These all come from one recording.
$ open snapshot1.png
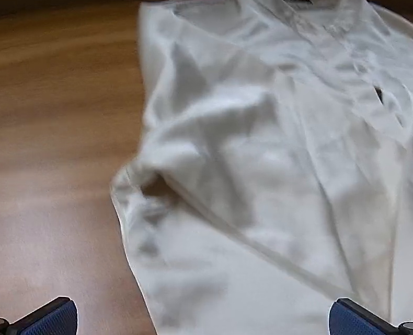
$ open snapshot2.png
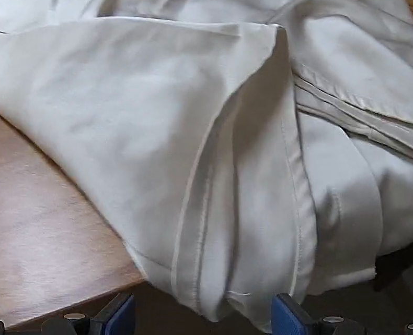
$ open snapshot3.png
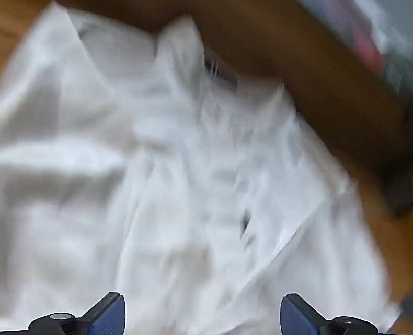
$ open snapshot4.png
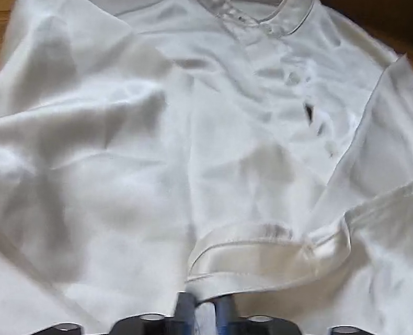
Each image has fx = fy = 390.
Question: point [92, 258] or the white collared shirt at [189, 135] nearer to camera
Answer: point [92, 258]

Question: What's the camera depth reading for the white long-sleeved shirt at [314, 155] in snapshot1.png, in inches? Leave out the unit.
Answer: 12.1

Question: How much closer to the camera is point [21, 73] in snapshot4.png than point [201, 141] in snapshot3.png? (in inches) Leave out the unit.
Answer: 6.2

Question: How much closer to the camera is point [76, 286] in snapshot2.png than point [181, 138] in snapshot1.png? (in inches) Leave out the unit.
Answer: 3.5

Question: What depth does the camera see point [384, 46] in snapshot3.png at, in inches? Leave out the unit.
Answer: 18.6

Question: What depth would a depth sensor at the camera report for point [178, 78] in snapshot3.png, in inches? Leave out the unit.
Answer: 15.1

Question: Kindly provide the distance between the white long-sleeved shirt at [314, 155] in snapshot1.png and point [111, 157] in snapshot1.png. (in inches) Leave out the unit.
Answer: 6.2

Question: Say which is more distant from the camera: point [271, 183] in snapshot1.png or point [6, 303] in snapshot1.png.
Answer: point [271, 183] in snapshot1.png

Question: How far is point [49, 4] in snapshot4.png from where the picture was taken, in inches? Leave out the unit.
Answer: 9.9

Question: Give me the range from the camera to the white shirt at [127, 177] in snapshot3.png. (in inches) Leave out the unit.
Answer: 11.1

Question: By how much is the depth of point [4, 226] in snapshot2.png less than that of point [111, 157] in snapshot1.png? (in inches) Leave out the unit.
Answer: 3.5

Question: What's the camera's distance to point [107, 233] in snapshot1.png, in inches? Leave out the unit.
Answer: 9.5

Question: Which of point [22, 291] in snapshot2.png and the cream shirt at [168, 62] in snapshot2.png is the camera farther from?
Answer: cream shirt at [168, 62] in snapshot2.png

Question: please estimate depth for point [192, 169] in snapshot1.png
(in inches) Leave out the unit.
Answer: 9.7

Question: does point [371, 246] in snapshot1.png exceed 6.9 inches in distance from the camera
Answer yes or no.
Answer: yes

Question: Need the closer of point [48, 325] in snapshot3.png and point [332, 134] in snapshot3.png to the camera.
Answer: point [48, 325] in snapshot3.png

